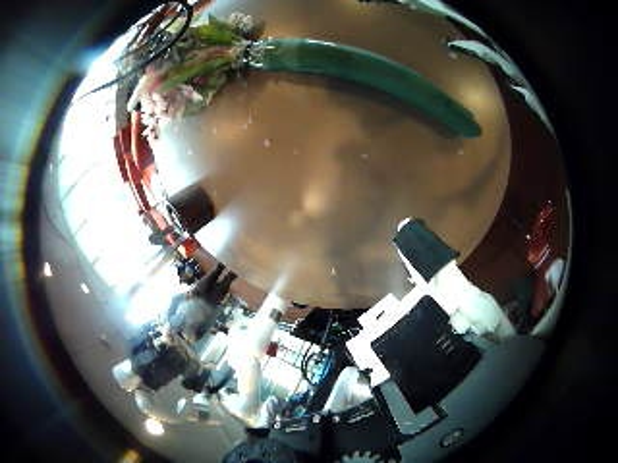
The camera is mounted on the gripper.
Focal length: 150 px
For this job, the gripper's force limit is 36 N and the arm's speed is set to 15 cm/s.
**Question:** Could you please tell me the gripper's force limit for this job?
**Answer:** The gripper's force limit is 36 N.

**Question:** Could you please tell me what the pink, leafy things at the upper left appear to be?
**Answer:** They appear to be pink flowers with green leaves.

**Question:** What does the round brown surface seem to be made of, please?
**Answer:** It seems to be wood.

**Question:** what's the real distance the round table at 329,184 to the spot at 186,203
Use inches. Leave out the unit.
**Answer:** 12.8

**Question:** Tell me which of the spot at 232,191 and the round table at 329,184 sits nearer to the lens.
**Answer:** round table at 329,184

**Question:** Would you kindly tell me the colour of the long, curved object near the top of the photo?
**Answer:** The long, curved object is green.

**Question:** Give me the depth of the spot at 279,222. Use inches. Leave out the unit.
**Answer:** 11.0

